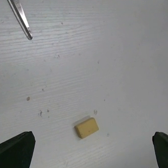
| the eraser at pixel (87, 127) forward distance from tips along the approach axis | 10.0 cm. |
| sideways move to the eraser at pixel (87, 127) | 1.6 cm left. |
